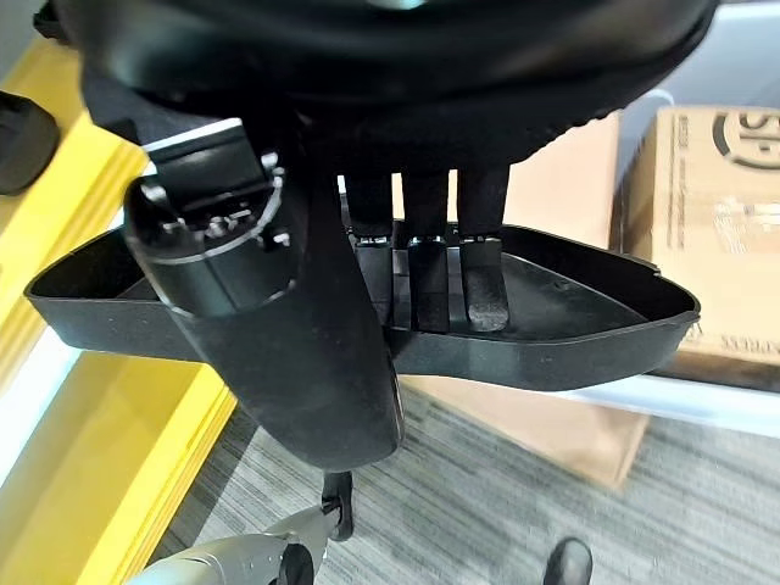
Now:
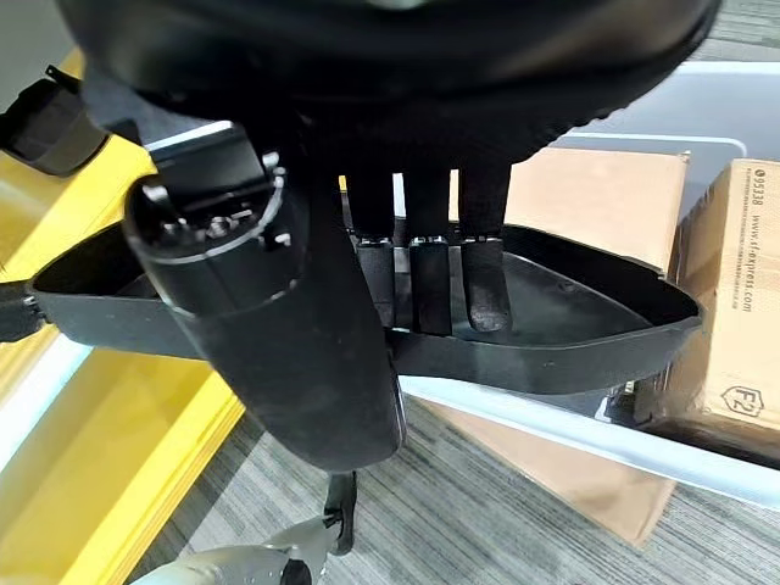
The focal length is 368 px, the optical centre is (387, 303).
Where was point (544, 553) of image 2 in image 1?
[535, 512]
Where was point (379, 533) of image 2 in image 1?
[378, 514]
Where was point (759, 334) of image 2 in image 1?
[694, 267]
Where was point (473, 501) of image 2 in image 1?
[464, 472]
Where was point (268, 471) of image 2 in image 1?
[263, 470]
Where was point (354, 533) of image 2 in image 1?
[353, 518]
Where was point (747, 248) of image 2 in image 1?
[677, 189]
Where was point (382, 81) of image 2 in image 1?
on the gripper
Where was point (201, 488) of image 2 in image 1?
[197, 495]
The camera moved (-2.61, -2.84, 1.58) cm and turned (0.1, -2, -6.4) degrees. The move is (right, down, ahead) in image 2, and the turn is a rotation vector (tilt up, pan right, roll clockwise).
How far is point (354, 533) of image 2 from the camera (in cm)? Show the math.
In image 1: (353, 518)
Lens distortion: small
Without the rotation = (353, 518) rotated by (-0.1, 2, 6.4) degrees = (342, 514)
Parallax in y = 514 - 533 = -19 px
Pixels from centre = 514 - 303 = 211 px
Depth = (focal length * move down - pixels from centre * move ahead) / parallax = (368 * (-2.84) - 211 * 1.58) / (-19) = (-1045.12 - 333.38) / (-19) = -1378.5 / (-19) = 72.6 cm
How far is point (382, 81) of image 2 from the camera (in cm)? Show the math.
In image 1: it moves with the camera, so can't triangulate
Depth by eye ≈ 4.8 cm
